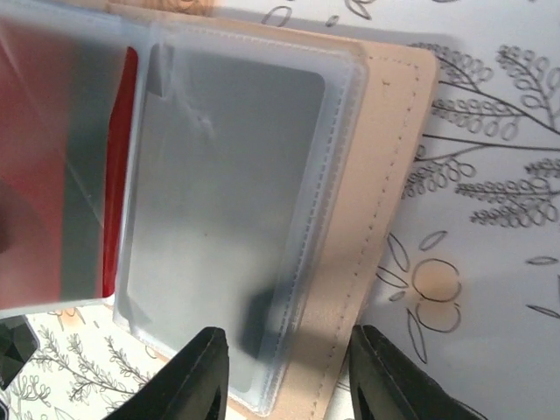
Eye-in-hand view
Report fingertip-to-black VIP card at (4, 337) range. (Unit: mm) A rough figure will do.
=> Approximately 170 millimetres
